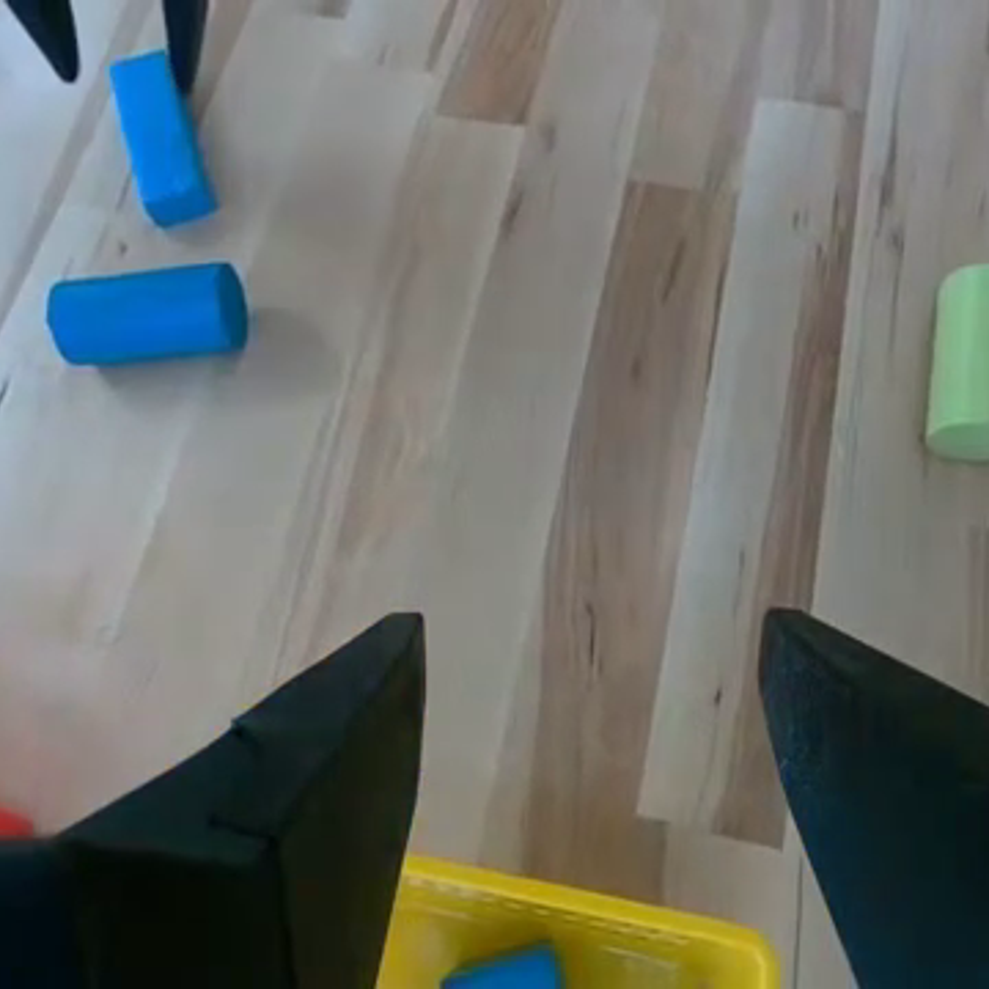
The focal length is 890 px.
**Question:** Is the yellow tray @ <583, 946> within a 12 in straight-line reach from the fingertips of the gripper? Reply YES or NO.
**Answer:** YES

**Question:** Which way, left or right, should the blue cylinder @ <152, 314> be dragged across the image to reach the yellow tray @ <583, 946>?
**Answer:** right

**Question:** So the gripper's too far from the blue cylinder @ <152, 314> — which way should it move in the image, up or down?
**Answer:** up

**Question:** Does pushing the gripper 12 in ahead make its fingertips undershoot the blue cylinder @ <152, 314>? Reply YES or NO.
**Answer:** NO

